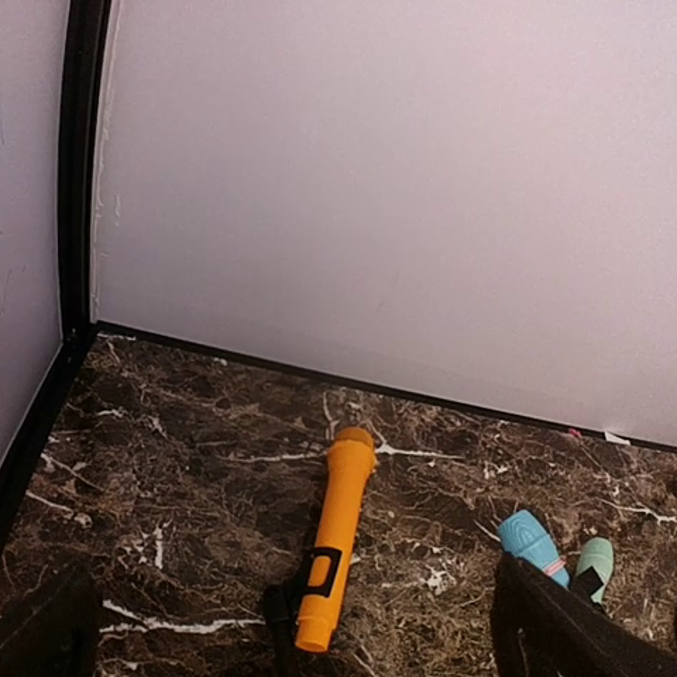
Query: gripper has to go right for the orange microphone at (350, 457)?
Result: yes
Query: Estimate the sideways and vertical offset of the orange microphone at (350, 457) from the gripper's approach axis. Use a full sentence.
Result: The sideways and vertical offset from the gripper's axis to the orange microphone at (350, 457) is 5.9 centimetres right and 19.8 centimetres down.
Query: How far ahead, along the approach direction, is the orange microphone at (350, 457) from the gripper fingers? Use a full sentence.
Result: Depth-wise, along the approach, the orange microphone at (350, 457) lies in front of the fingers by 30.6 centimetres.
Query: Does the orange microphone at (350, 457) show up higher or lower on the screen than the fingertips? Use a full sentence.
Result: In the image, the orange microphone at (350, 457) appears higher than the fingertips.
